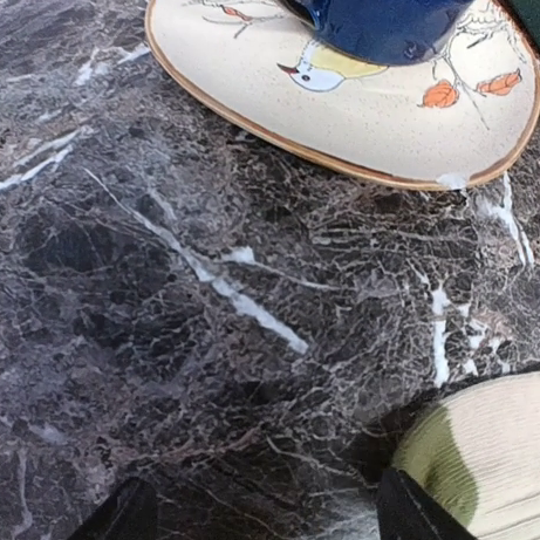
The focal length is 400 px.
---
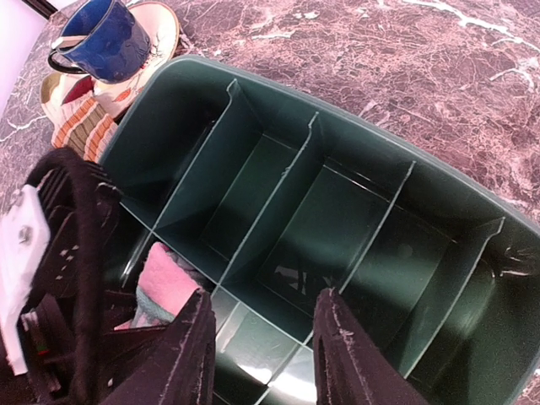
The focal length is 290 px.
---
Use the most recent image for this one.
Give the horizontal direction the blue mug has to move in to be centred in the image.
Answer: right
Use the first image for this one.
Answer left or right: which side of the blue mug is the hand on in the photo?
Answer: left
